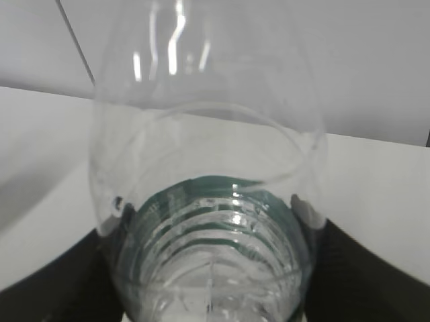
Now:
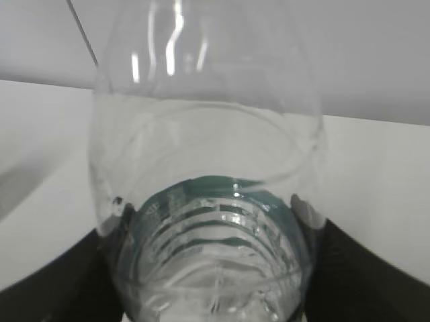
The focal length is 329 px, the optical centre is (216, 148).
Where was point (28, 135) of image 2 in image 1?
[28, 140]
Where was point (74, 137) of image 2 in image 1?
[74, 142]
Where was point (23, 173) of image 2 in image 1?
[25, 178]
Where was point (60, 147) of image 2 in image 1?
[61, 152]
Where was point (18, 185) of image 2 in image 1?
[21, 190]
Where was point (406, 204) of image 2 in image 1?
[388, 212]
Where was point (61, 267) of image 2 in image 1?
on the gripper
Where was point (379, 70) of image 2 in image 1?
[366, 86]
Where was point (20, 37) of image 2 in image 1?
[18, 42]
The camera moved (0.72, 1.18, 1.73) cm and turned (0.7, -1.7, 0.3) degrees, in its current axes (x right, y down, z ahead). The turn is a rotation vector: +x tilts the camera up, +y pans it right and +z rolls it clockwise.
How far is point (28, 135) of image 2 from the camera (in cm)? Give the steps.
In image 1: (28, 140)
Lens distortion: small
With the camera's turn undone = (28, 140) rotated by (-0.7, 1.7, -0.3) degrees = (41, 145)
Disparity in x = 41 - 28 = 13 px
Pixels from centre = 41 - 216 = -175 px
Depth = (focal length * move right - pixels from centre * move ahead) / disparity = (329 * 0.72 - (-175) * 1.73) / 13 = (236.88 - (-302.75)) / 13 = 539.63 / 13 = 41.5 cm
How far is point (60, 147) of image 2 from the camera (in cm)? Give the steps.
In image 1: (61, 152)
Lens distortion: small
With the camera's turn undone = (61, 152) rotated by (-0.7, 1.7, -0.3) degrees = (73, 157)
Disparity in x = 73 - 60 = 13 px
Pixels from centre = 73 - 216 = -143 px
Depth = (focal length * move right - pixels from centre * move ahead) / disparity = (329 * 0.72 - (-143) * 1.73) / 13 = (236.88 - (-247.39)) / 13 = 484.27 / 13 = 37.3 cm
